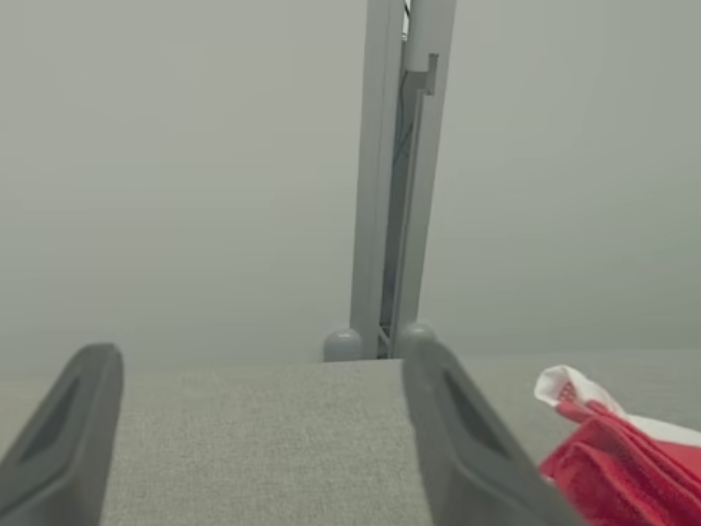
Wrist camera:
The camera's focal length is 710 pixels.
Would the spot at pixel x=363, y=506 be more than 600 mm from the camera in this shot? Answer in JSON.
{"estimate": false}
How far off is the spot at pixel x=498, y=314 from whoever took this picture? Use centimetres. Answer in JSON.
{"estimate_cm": 72.0}
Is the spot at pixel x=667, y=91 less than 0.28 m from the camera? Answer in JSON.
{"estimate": false}
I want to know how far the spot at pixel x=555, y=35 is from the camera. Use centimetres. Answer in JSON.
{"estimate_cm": 61.3}
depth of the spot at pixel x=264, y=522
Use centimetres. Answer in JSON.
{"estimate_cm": 27.5}
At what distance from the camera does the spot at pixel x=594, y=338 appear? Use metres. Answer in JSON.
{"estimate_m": 0.745}
